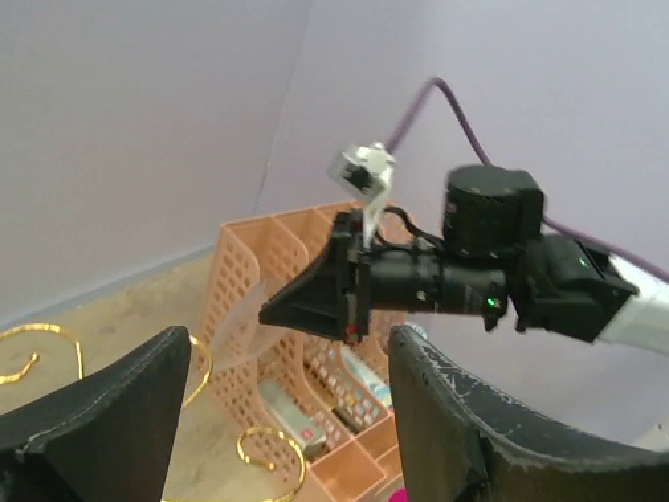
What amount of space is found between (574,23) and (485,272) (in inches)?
20.62

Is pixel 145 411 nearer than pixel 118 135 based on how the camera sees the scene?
Yes

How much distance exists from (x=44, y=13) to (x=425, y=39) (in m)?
0.562

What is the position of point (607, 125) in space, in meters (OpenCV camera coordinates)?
(0.393, -0.181, 0.750)

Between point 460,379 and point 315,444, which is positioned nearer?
point 460,379

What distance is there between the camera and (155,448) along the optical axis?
11.2 centimetres

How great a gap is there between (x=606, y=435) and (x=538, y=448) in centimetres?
95.9

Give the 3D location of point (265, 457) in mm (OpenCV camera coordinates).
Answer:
(-94, 281, 697)

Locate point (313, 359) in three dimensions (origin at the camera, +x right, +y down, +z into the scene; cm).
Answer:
(-3.5, 17.3, 82.5)

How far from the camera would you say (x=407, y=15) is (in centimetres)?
85.4

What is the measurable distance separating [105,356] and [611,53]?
84.8cm

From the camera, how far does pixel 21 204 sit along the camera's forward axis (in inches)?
26.67

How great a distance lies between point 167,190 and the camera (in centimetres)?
90.0

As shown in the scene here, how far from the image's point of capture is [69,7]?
1.935ft

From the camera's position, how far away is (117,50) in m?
0.671

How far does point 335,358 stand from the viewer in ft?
2.594

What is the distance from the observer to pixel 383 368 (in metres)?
0.839

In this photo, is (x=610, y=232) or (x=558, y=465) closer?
(x=558, y=465)

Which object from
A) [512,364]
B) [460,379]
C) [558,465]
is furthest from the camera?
[512,364]

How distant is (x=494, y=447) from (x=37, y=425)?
0.216ft

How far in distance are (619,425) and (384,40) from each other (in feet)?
2.478

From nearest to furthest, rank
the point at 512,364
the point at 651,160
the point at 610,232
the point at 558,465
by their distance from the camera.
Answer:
the point at 558,465 → the point at 651,160 → the point at 610,232 → the point at 512,364

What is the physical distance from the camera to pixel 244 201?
111.8cm
